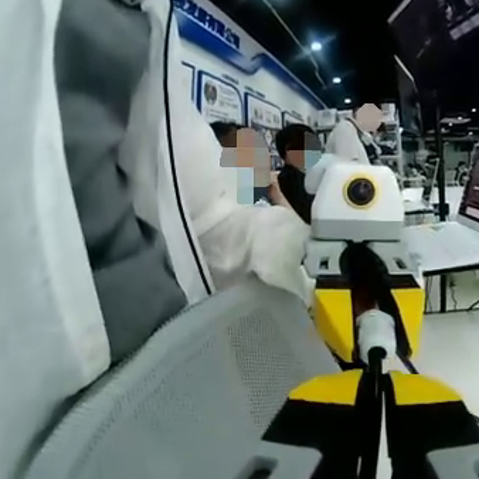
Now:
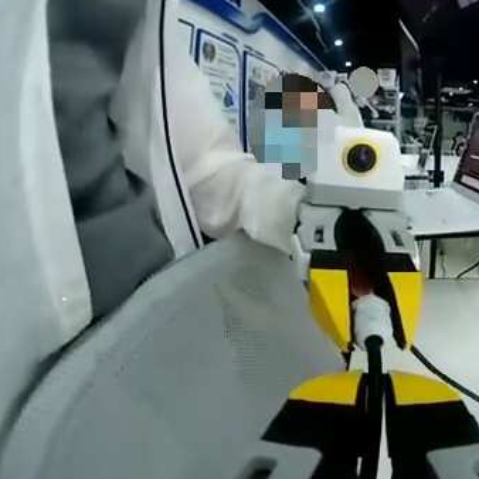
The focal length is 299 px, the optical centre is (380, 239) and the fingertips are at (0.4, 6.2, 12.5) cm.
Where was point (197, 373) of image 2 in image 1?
[212, 412]
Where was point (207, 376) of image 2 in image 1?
[221, 414]
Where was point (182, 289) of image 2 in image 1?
[195, 333]
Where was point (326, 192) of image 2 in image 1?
[330, 226]
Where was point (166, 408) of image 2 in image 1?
[181, 445]
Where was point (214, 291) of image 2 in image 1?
[227, 333]
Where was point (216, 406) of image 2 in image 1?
[230, 442]
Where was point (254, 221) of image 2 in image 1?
[264, 263]
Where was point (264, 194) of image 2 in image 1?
[273, 237]
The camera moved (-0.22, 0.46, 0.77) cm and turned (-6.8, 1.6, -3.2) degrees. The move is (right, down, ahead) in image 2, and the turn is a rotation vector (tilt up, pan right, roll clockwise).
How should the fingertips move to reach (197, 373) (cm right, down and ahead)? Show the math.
In image 1: (212, 412)
Lens distortion: too large to triangulate
Depth by eye ~ 20.3 cm
Right of the camera ~ -15.6 cm
Down from the camera ~ 11.5 cm
From the fingertips = (right, down, depth) - fingertips = (-15.6, 11.5, 20.3) - (0.4, 6.2, 12.5) = (-16.0, 5.3, 7.8) cm
If I closed now, would that point be between the fingertips? no
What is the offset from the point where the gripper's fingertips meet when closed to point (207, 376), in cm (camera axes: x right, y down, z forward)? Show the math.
In image 1: (221, 414)
Lens distortion: too large to triangulate
Depth by eye ~ 21.3 cm
Right of the camera ~ -15.3 cm
Down from the camera ~ 12.1 cm
From the fingertips = (right, down, depth) - fingertips = (-15.3, 12.1, 21.3) - (0.4, 6.2, 12.5) = (-15.7, 5.9, 8.8) cm
If I closed now, would that point be between the fingertips? no
